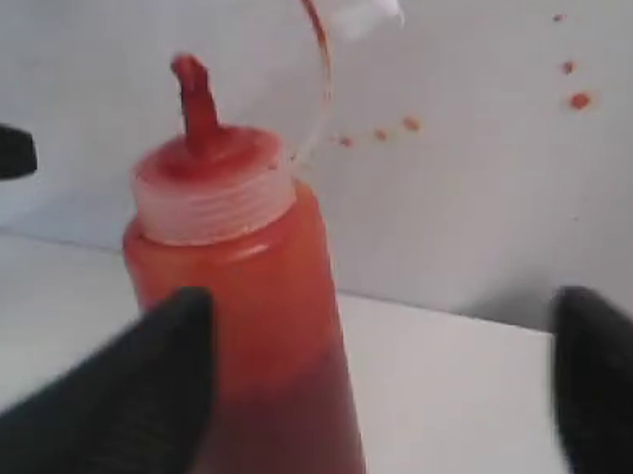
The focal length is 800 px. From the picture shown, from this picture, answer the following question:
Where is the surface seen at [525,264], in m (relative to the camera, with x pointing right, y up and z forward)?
(0.121, -0.016, 0.460)

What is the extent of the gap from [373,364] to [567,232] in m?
0.131

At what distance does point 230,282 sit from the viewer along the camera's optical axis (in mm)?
263

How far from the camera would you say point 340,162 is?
481mm

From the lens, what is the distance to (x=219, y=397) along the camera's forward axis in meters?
0.286

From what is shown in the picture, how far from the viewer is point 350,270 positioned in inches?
20.80

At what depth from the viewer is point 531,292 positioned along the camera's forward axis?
46.7 centimetres

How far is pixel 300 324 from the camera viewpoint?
0.287 metres

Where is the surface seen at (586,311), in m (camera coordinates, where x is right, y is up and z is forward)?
(0.036, -0.010, 0.107)

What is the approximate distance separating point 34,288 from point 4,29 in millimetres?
175

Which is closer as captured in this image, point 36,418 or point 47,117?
point 36,418

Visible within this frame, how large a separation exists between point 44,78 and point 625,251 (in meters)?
0.378

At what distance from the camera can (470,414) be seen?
40.8cm

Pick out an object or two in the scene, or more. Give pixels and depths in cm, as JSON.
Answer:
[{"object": "bottle", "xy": [248, 358], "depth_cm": 27.9}]

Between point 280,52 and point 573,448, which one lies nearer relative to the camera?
point 573,448

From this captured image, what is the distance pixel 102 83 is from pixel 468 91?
0.235 m

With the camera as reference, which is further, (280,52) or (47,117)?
(47,117)

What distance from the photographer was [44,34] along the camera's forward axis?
50.9 centimetres
